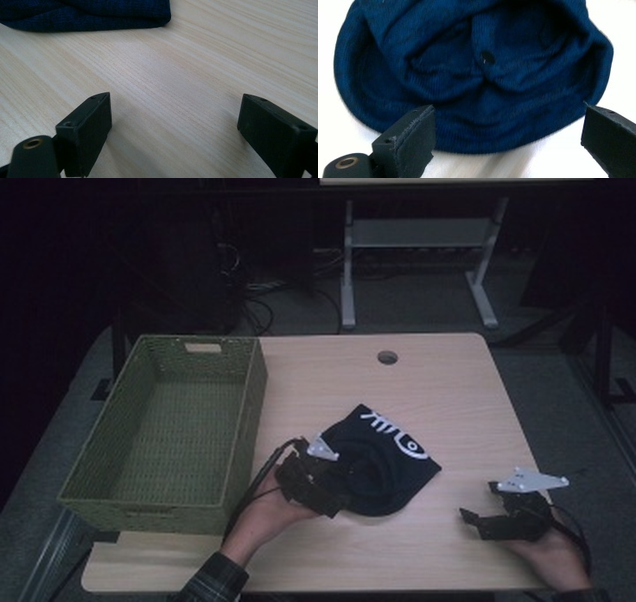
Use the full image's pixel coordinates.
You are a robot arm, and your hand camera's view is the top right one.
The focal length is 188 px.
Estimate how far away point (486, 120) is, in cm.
12.6
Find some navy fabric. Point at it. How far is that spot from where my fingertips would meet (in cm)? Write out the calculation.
Where the fingertips would meet: pixel (508, 115), depth ≈ 11.4 cm
Navy fabric: pixel (478, 73), depth ≈ 12.9 cm
Ahead = object depth - fingertip depth = 12.9 - 11.4 = 1.5 cm
Right of the fingertips ≈ -1.9 cm
Down from the fingertips ≈ -2.8 cm
Total distance = sqrt(ahead^2 + right^2 + down^2) = sqrt(1.5^2 + (-1.9)^2 + (-2.8)^2) = 3.7 cm
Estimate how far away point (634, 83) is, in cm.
17.4
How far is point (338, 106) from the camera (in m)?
0.142
